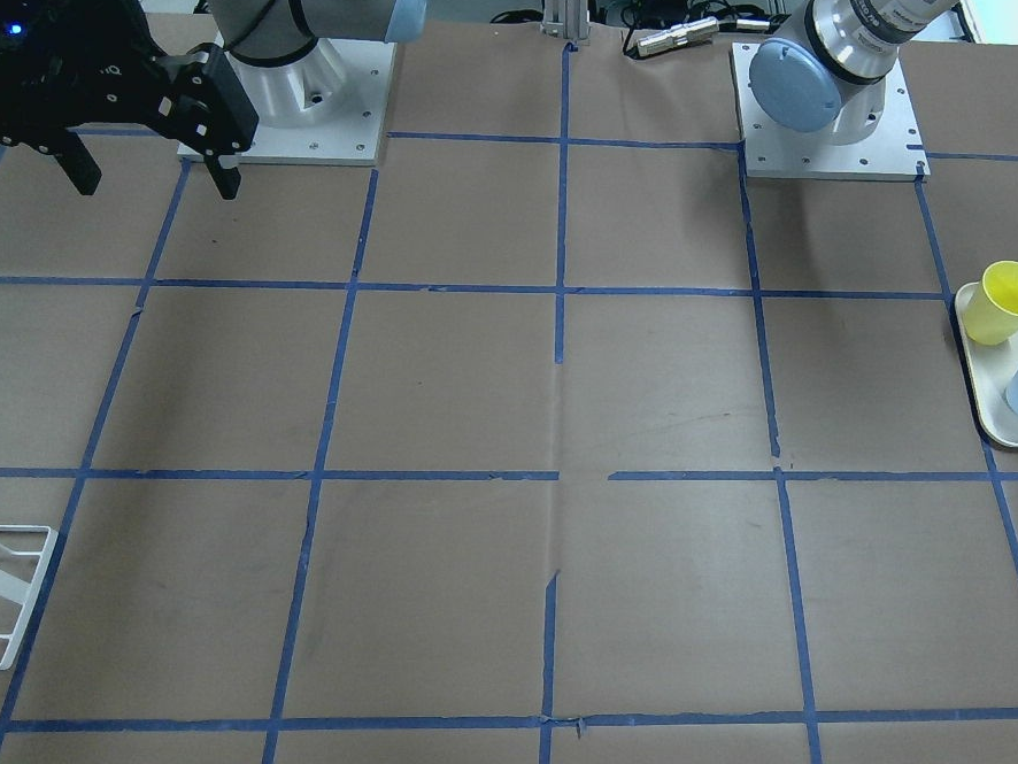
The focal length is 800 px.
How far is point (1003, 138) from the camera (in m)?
1.135
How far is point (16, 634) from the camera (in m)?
0.744
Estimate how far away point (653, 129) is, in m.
1.106
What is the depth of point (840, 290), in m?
0.989
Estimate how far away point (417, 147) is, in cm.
107.9
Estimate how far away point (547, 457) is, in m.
0.860
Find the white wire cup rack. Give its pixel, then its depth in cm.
(13, 556), 77.8 cm
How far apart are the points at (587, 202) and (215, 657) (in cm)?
65.3
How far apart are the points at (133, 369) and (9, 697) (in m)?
0.341
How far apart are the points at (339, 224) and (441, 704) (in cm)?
58.5
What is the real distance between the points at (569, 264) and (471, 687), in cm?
49.2
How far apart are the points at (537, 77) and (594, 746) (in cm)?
87.0
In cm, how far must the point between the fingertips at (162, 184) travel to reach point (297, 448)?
39.0
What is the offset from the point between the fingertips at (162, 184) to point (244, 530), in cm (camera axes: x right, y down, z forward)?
-7.4, 28.9, 27.2
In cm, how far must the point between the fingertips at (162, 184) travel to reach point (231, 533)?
40.7
